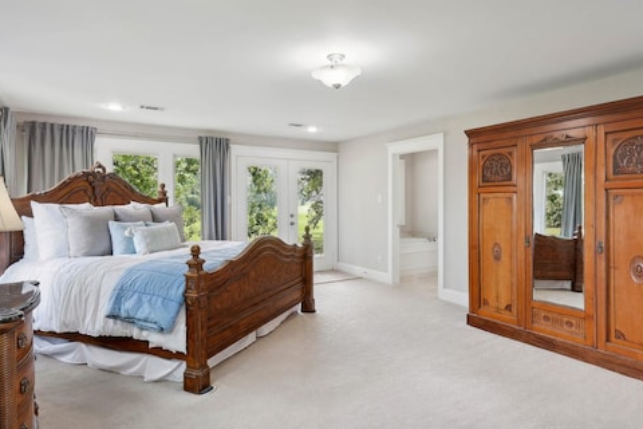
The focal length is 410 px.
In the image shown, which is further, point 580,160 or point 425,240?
point 425,240

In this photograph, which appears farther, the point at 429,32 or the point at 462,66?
the point at 462,66

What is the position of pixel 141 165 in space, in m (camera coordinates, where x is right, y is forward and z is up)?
(-2.56, 5.86, 0.70)

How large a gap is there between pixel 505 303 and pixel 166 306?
308 cm

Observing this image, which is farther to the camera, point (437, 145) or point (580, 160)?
point (437, 145)

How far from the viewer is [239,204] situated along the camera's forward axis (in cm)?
666

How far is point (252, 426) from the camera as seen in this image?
7.86 ft

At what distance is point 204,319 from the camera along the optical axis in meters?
2.91

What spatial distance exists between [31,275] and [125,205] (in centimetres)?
150

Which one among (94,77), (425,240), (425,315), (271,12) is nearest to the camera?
(271,12)

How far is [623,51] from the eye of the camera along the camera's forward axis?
3.01m

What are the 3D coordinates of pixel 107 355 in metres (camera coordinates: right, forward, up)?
(-1.64, 3.21, -1.09)

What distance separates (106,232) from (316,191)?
4029 millimetres

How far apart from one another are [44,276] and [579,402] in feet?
13.3

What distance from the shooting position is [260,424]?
7.94ft

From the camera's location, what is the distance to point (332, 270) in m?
7.59

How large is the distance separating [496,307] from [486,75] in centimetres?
222

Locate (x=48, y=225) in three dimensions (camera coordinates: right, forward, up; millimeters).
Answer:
(-2525, 3840, -103)

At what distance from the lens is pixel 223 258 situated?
367 centimetres

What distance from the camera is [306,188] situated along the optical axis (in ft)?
24.1

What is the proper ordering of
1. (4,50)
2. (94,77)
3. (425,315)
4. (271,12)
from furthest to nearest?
(425,315)
(94,77)
(4,50)
(271,12)

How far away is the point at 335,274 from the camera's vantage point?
284 inches

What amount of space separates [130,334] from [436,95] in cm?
359
